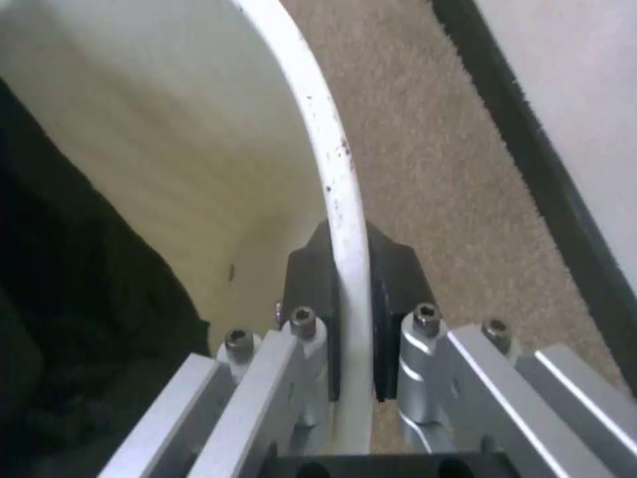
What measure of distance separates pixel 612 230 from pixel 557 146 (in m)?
0.078

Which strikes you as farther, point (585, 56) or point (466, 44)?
point (466, 44)

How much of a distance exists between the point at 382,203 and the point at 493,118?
0.152 meters

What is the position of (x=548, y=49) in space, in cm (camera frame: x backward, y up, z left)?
(-29.6, 13.2, -21.1)

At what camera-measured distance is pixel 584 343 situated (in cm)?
34.0

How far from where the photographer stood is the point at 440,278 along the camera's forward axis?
1.248ft

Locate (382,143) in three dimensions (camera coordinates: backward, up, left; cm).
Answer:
(-40.8, 9.1, -7.8)

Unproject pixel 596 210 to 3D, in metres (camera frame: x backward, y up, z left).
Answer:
(-0.311, 0.021, -0.268)

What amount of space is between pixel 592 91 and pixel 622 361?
0.211 m

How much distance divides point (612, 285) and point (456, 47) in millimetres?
260

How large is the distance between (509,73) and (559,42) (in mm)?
69

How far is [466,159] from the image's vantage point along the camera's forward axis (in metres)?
0.389

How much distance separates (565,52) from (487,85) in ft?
0.330

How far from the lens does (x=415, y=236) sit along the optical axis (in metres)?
0.391

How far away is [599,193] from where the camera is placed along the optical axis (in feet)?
0.997

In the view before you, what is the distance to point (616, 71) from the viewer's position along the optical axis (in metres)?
0.247

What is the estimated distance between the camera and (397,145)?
40.5 cm

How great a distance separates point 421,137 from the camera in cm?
40.1

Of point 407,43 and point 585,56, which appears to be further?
point 407,43

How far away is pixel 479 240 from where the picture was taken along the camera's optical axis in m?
0.376
